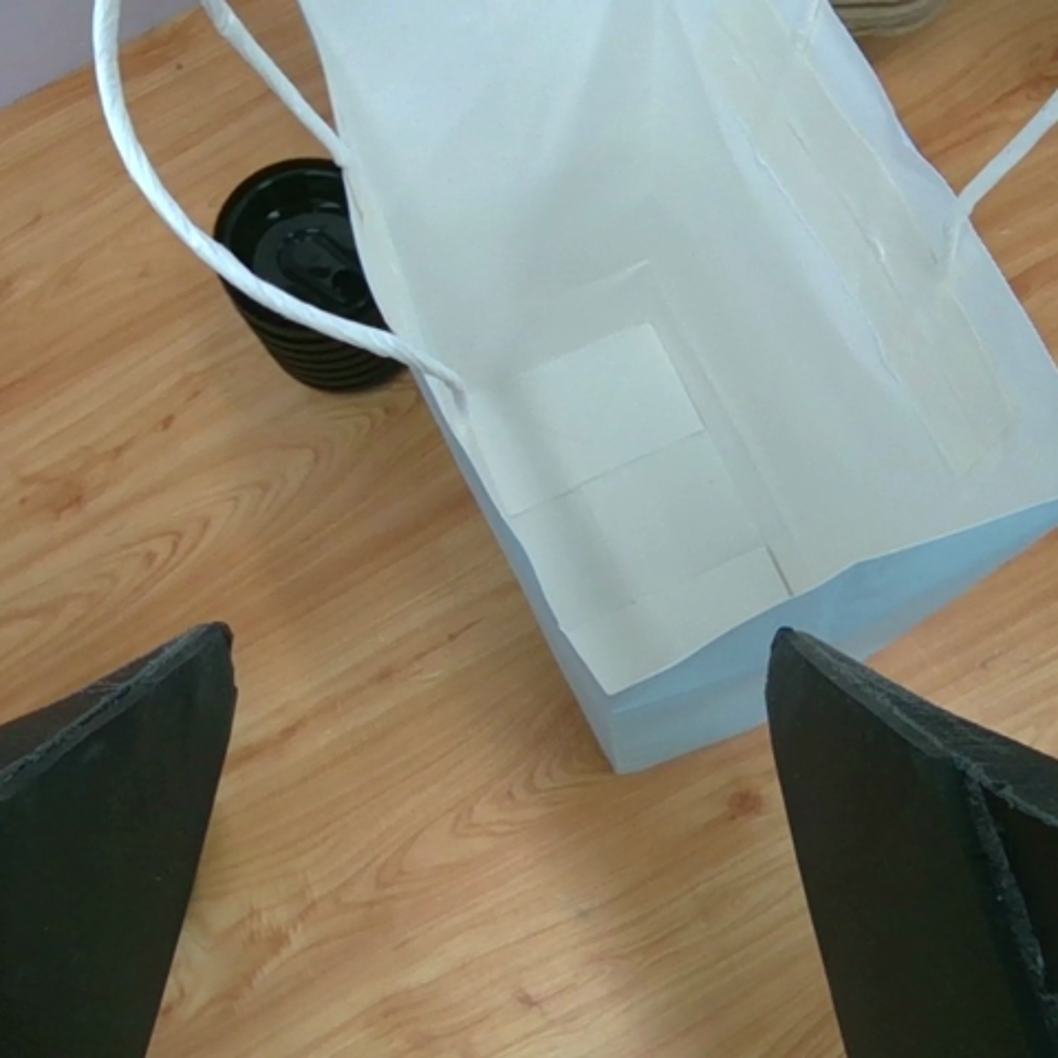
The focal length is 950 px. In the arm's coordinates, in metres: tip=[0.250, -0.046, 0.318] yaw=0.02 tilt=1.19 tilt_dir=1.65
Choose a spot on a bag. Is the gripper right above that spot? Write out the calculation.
Bag: at (649, 186)
Spot straight below the gripper: (600, 778)
Error right in the picture ≈ 0.031 m
Error up in the picture ≈ 0.228 m
Picture right, in the arm's axes = (cos(yaw), sin(yaw)) = (cos(0.02), sin(0.02)) = (1.000, 0.020)
Picture up, in the arm's axes = (-sin(yaw), cos(yaw)) = (-0.020, 1.000)
Move = error right × picture right + error up × picture up = 0.031 × (1.000, 0.020) + 0.228 × (-0.020, 1.000) = (0.026, 0.229) m
Goal = tip + move = (0.250, -0.046) + (0.026, 0.229) = (0.276, 0.183) m
Distance to move = √(0.026² + 0.229²) = 0.230 m
Lined up (within 0.02 m)? 0.230 ≥ 0.02, so no
